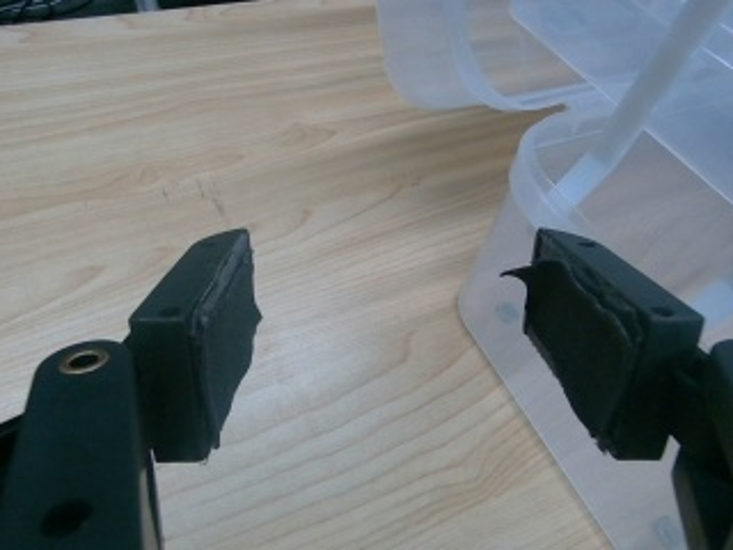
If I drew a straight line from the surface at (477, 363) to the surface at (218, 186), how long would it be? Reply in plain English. 18.0 centimetres
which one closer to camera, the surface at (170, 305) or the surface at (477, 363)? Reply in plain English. That's the surface at (170, 305).
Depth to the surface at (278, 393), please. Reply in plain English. Somewhere near 22.8 centimetres.
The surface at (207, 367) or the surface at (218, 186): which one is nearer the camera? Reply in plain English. The surface at (207, 367), I think.
